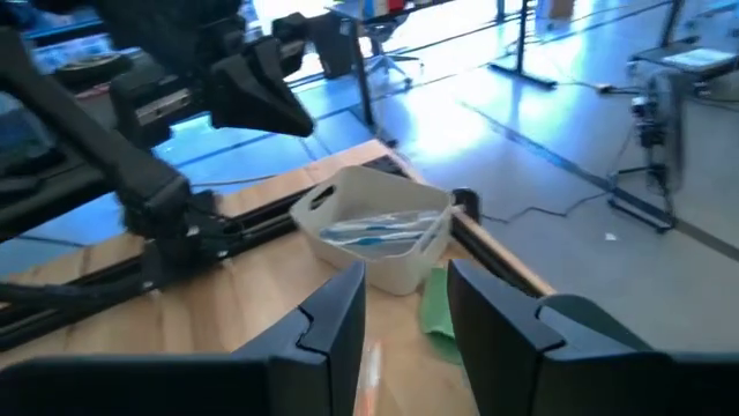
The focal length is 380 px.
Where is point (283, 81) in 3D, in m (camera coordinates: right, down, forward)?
(-0.074, -0.100, 0.296)

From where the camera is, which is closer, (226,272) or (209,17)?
(209,17)

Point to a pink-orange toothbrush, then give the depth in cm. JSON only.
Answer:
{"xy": [368, 376], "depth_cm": 39.1}

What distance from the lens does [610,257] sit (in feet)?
4.944

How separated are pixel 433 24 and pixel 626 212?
2.762 metres

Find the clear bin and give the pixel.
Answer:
(398, 273)

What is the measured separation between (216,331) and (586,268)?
4.749ft

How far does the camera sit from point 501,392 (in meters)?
0.071

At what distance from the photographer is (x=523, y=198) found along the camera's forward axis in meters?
1.868

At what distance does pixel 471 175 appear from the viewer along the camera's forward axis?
82.36 inches

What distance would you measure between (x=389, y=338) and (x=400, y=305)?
0.046 m

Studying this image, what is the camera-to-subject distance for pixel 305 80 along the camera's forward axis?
11.381ft

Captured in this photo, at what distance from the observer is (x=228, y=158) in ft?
8.665

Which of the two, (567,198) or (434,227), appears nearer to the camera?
(434,227)

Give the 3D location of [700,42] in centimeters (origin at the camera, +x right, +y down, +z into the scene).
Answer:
(244.2, -124.7, 280.2)

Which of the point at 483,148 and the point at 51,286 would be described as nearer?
the point at 51,286

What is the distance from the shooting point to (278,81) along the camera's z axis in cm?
29.3

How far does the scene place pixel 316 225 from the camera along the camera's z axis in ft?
1.792

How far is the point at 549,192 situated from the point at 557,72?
1583mm
